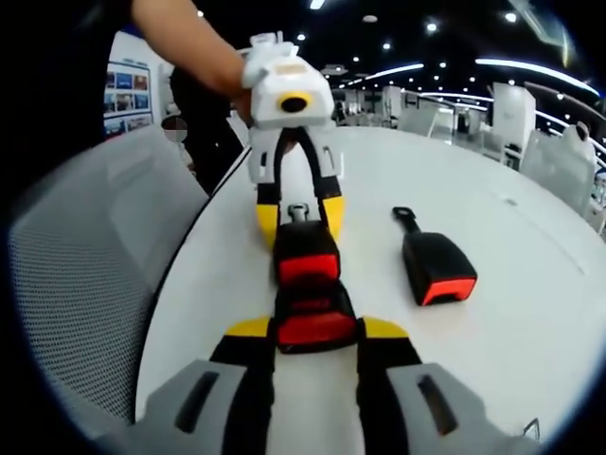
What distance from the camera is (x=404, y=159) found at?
1.632 ft

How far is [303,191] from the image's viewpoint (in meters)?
0.330

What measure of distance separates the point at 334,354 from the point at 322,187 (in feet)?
0.470

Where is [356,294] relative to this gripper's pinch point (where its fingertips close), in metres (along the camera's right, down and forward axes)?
(0.032, -0.014, 0.021)

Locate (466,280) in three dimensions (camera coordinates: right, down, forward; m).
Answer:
(0.110, 0.034, 0.107)

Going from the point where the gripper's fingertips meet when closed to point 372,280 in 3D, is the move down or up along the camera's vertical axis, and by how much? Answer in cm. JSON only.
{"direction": "up", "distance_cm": 2.2}

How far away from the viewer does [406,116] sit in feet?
4.560

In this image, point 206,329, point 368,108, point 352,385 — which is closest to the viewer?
point 352,385

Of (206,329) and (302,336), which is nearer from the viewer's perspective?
(302,336)

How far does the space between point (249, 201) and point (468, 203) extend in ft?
1.223

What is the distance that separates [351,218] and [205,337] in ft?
0.663

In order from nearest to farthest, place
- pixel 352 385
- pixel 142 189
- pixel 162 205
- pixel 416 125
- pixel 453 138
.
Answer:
pixel 352 385
pixel 142 189
pixel 162 205
pixel 416 125
pixel 453 138

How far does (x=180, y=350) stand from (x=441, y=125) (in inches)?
248.89

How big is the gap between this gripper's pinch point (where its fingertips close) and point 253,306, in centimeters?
5.1

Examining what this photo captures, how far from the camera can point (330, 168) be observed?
188 mm

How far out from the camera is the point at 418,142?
813 millimetres

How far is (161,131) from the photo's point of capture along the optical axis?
267 mm

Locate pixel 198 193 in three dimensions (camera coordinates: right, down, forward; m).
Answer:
(-0.215, -0.074, 0.337)

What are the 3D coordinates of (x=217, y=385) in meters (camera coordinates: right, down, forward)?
(-0.031, 0.051, 0.046)

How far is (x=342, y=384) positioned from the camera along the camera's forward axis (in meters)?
0.090

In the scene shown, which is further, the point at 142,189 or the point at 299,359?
the point at 142,189

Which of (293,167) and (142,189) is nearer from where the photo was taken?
(142,189)

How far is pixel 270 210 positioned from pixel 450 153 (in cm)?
83.8

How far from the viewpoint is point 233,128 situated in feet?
3.165

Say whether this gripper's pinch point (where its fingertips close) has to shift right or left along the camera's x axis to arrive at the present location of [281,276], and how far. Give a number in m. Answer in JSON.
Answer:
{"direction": "left", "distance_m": 0.024}

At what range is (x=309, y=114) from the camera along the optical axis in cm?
15.1

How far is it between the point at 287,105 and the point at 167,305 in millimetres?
204
